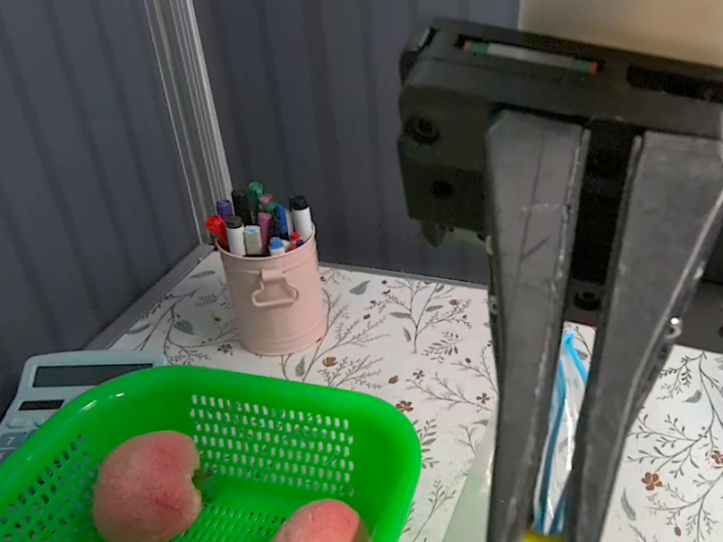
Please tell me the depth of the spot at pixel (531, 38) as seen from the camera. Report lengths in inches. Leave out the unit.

5.0

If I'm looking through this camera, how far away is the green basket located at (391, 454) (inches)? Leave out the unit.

18.2

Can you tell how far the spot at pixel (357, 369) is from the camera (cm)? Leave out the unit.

66.5

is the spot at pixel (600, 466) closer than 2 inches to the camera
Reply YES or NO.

NO

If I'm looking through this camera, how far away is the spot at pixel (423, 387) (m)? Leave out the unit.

0.630

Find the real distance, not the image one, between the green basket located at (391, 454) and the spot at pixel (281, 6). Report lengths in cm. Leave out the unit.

51.2

